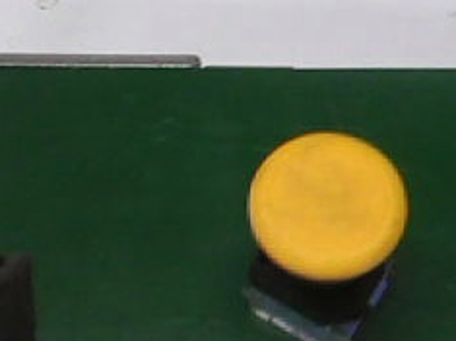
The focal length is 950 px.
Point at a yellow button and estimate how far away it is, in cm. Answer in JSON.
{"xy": [328, 202], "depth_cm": 23.0}
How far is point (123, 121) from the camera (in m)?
0.314
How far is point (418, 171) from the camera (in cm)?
31.2
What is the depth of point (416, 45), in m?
0.415
